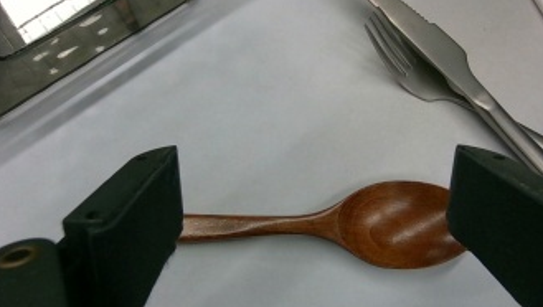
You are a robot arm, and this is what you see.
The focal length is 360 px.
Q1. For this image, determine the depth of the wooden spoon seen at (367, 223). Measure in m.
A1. 0.171

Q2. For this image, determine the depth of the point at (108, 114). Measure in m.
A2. 0.203

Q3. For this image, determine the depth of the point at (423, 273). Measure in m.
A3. 0.172

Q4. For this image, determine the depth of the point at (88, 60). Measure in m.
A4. 0.210

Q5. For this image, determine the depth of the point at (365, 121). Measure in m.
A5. 0.199

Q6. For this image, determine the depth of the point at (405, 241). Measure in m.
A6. 0.166

